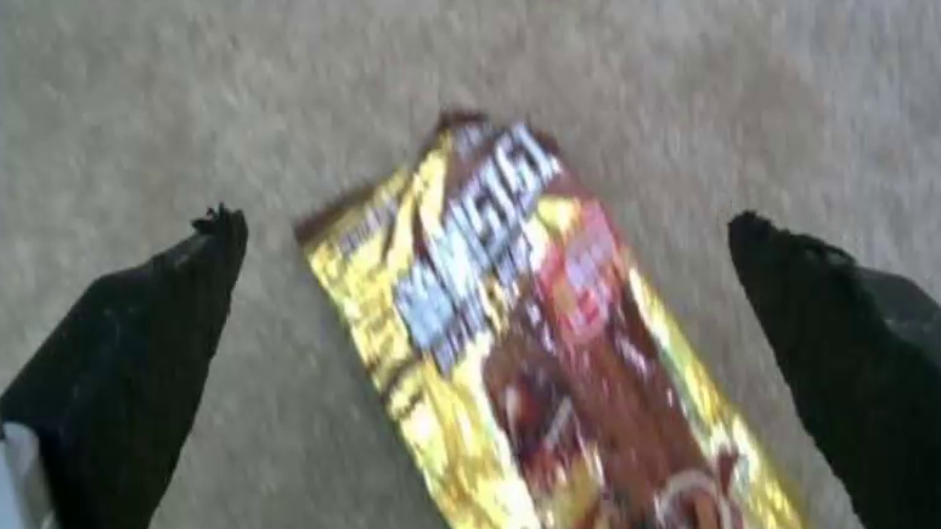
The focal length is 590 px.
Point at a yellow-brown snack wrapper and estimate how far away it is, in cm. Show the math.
Position in the image: (562, 380)
Edge pixels: (439, 508), (688, 342)
Apparent size = √((688 - 439)² + (508 - 342)²) = 299 px
Actual size ≈ 6.9 cm
Distance = focal length · actual size / apparent size = 590 · 6.9 / 299 = 13.6 cm
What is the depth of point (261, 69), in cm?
19.7
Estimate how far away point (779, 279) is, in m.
0.11
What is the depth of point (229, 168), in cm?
18.1
